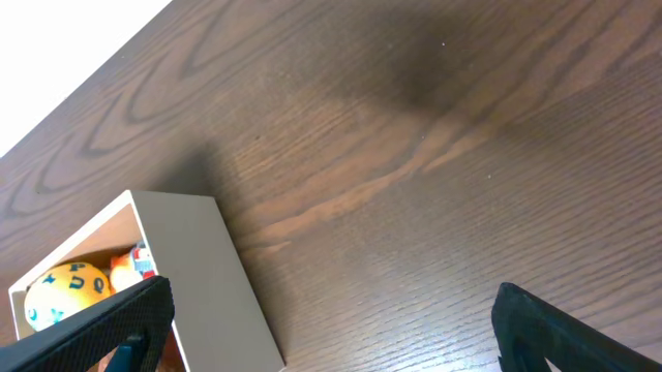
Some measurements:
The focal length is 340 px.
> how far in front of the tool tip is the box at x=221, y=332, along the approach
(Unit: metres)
0.121 m or so.
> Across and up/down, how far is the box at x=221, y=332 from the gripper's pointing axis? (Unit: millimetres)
The in-plane displacement from the gripper axis to the box at x=221, y=332 amounts to 85 mm left and 146 mm down.
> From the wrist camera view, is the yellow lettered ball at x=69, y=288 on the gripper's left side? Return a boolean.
True
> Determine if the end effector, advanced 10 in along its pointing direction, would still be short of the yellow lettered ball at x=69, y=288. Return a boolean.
False
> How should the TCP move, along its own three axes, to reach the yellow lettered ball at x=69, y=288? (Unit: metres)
In the gripper's frame, the offset from the fingertips to the yellow lettered ball at x=69, y=288 is 0.230 m left, 0.136 m down and 0.156 m forward.
